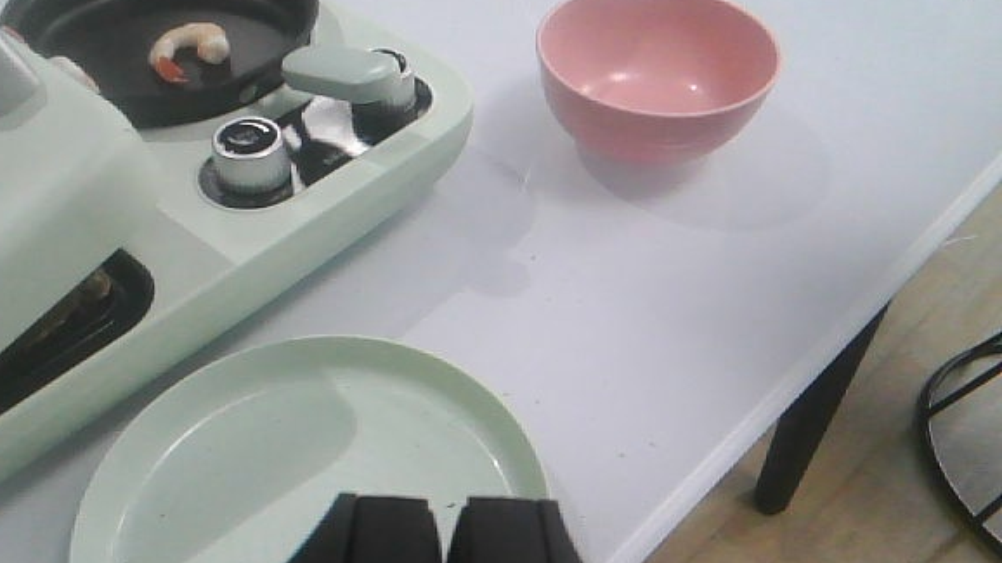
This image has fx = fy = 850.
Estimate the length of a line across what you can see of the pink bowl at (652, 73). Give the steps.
Actual size ~ 13.0 cm
Edges: (541, 75), (775, 75)
Size in pixels = 775 - 541 = 234 px
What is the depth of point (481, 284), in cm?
44.2
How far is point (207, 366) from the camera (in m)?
0.375
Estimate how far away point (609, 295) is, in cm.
43.8
